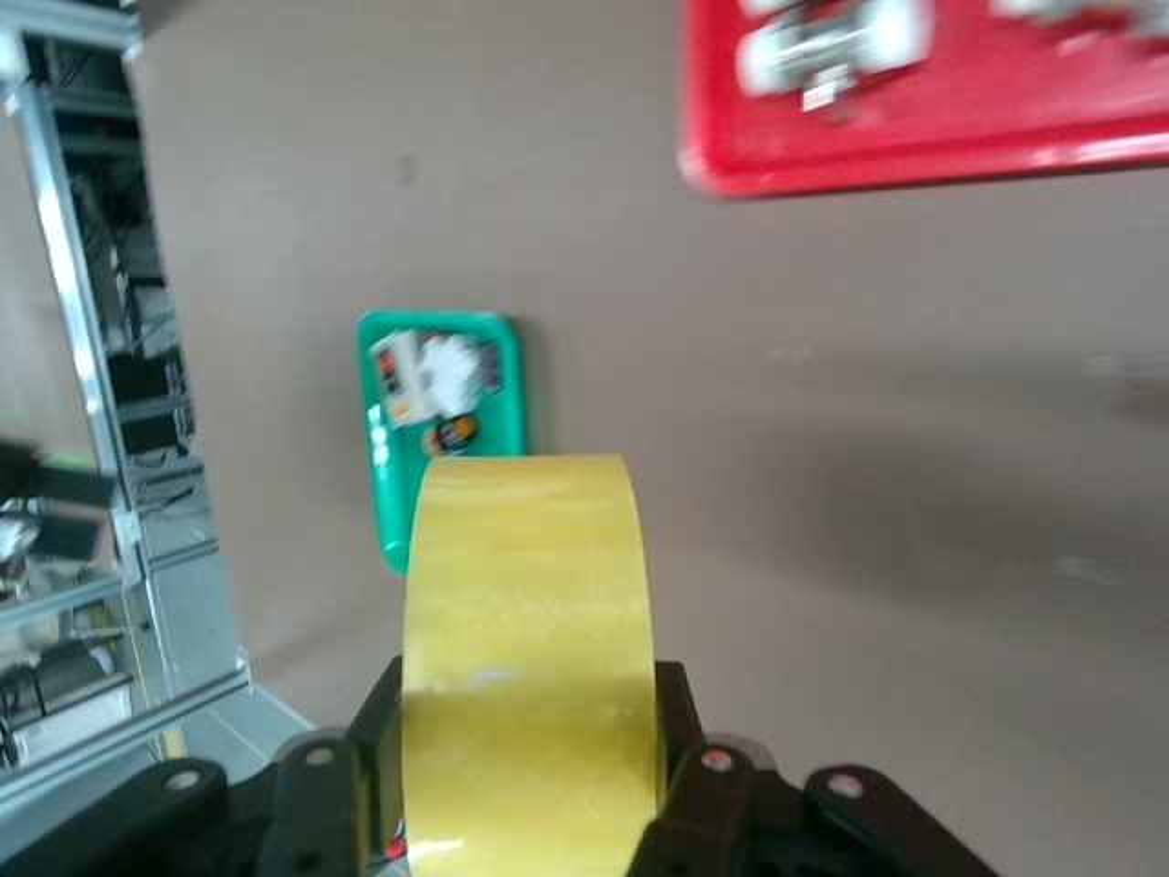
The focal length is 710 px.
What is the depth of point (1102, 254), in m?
0.409
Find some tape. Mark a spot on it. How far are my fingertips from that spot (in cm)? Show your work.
Where the fingertips would meet: at (542, 698), depth: about 16.4 cm
Tape: at (530, 704), depth: about 14.3 cm
Ahead = object depth - fingertip depth = 14.3 - 16.4 = -2.1 cm
Right of the fingertips: about -0.1 cm
Down from the fingertips: about -0.6 cm
Distance = sqrt(ahead^2 + right^2 + down^2) = sqrt((-2.1)^2 + (-0.1)^2 + (-0.6)^2) = 2.2 cm
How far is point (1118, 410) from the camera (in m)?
0.421
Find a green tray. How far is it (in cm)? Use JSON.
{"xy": [399, 461], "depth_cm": 87.5}
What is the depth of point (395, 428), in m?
0.857
